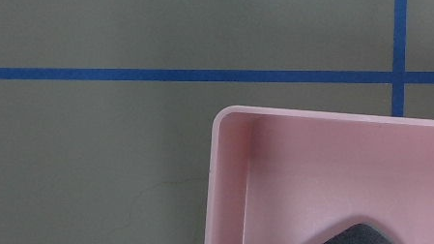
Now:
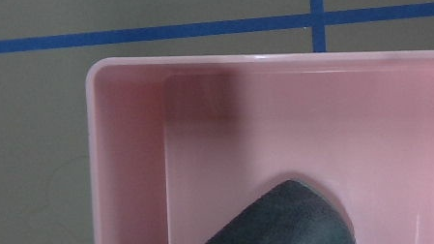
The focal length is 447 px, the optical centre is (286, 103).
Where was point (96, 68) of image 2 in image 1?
[223, 113]
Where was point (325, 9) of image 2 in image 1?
[406, 69]
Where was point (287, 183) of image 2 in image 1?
[360, 226]
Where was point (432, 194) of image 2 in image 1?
out of view
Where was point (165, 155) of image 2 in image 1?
[247, 189]
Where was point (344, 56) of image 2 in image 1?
out of view
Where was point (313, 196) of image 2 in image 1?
[384, 240]
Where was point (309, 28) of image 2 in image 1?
[390, 84]
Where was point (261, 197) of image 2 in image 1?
[333, 236]
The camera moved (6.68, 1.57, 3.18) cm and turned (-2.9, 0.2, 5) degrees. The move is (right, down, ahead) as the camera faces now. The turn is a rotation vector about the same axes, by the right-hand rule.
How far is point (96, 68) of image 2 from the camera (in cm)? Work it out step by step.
In image 1: (223, 113)
Lens distortion: small
Without the rotation = (223, 113) rotated by (2.9, -0.2, -5) degrees = (222, 96)
Disparity in x = 222 - 96 = 126 px
Pixels from centre = 222 - 286 = -64 px
Depth = (focal length * move right - pixels from centre * move ahead) / disparity = (447 * 6.68 - (-64) * 3.18) / 126 = (2985.96 - (-203.52)) / 126 = 3189.48 / 126 = 25.3 cm
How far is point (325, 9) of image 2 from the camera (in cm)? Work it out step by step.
In image 1: (406, 69)
Lens distortion: small
Without the rotation = (406, 69) rotated by (2.9, -0.2, -5) degrees = (401, 36)
Disparity in x = 401 - 325 = 76 px
Pixels from centre = 401 - 286 = 115 px
Depth = (focal length * move right - pixels from centre * move ahead) / disparity = (447 * 6.68 - 115 * 3.18) / 76 = (2985.96 - 365.7) / 76 = 2620.26 / 76 = 34.5 cm
